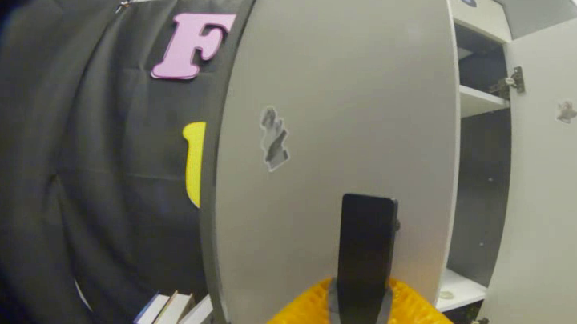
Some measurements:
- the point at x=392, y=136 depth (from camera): 5.0 in.
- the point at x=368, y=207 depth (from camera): 4.2 in.
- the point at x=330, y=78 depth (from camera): 5.7 in.
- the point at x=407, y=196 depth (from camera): 4.8 in.
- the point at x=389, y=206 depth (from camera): 4.0 in.
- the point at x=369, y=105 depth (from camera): 5.3 in.
